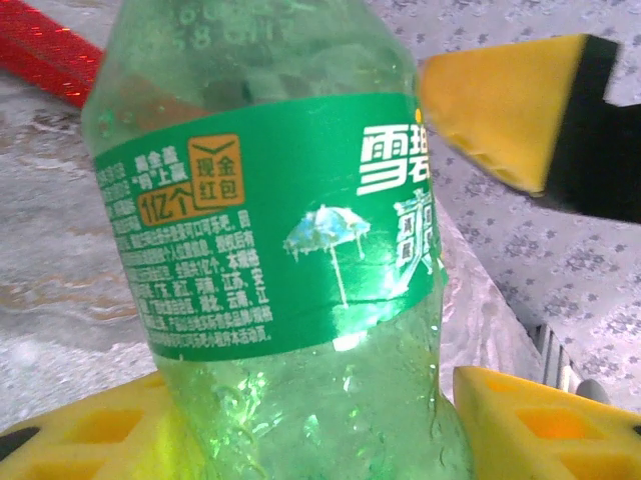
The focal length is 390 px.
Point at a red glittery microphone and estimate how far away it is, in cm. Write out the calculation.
Pixel: (41, 50)
Edge pixels: (26, 80), (57, 23)
Apparent span = √((57 − 26)² + (80 − 23)²) = 65 px
True span ≈ 3.8 cm
Distance = focal length × true span / apparent span = 390 × 3.8 / 65 = 22.8 cm
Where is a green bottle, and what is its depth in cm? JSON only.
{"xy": [256, 137], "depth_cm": 4.9}
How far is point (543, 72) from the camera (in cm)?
13.8
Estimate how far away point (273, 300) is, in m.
0.05
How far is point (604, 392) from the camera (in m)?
0.58
